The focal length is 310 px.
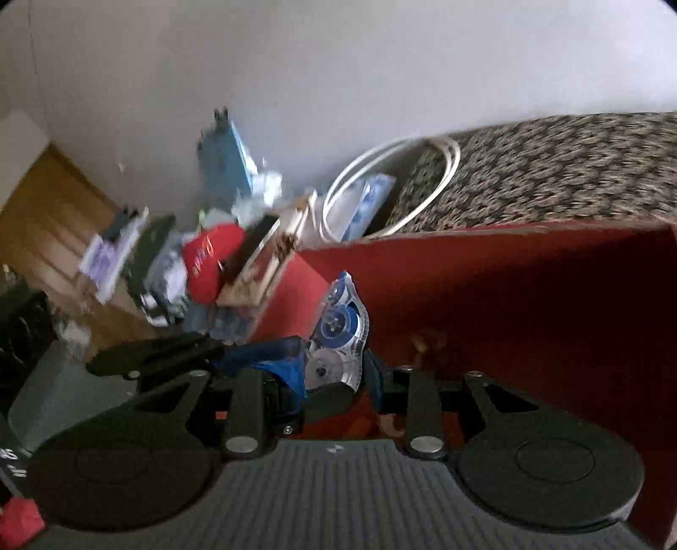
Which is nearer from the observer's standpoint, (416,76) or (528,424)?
(528,424)

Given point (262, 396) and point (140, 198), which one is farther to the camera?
point (140, 198)

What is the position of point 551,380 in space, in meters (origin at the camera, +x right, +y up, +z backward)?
(0.159, -0.077, -0.184)

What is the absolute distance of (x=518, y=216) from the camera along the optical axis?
30.0 cm

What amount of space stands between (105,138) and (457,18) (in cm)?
143.6

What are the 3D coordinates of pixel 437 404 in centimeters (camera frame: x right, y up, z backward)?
(2.5, -3.1, -7.1)

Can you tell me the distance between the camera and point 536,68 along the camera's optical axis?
294 mm

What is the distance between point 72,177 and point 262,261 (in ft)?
7.243

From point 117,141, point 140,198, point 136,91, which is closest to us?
point 136,91

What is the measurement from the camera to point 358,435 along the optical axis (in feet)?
0.827

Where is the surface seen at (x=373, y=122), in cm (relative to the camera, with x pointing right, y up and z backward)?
(6.9, 28.1, -52.4)

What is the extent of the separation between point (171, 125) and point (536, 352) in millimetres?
1009

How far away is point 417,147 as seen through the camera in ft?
1.684

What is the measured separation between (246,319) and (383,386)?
471 millimetres

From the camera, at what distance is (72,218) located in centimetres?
166.3

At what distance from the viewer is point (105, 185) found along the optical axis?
1606mm

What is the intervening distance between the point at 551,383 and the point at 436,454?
195 mm

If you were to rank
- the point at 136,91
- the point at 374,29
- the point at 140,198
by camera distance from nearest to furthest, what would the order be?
the point at 374,29 < the point at 136,91 < the point at 140,198

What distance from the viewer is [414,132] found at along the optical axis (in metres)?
0.502

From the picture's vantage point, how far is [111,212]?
74.20 inches

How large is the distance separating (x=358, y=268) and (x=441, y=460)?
0.677 ft

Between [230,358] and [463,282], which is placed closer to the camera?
[230,358]

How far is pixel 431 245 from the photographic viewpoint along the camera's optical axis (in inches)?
7.52
